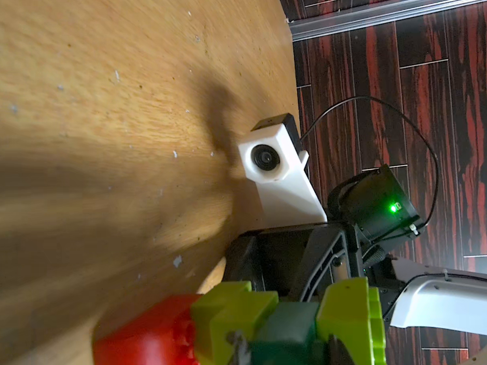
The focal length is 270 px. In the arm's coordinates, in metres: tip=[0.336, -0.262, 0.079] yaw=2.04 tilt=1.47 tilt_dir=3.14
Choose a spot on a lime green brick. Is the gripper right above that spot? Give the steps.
Lime green brick: at (220, 300)
Spot straight below the gripper: (148, 357)
Error right in the picture ≈ 0.019 m
Error up in the picture ≈ 0.024 m
Picture right, in the arm's axes = (cos(yaw), sin(yaw)) = (cos(2.04), sin(2.04)) = (-0.452, 0.892)
Picture up, in the arm's axes = (-sin(yaw), cos(yaw)) = (-0.892, -0.452)
Move = error right × picture right + error up × picture up = 0.019 × (-0.452, 0.892) + 0.024 × (-0.892, -0.452) = (-0.030, 0.006) m
Goal = tip + move = (0.336, -0.262) + (-0.030, 0.006) = (0.306, -0.256) m
Distance to move = √((-0.030)² + 0.006²) = 0.031 m
Lined up (within 0.02 m)? 0.031 ≥ 0.02, so no
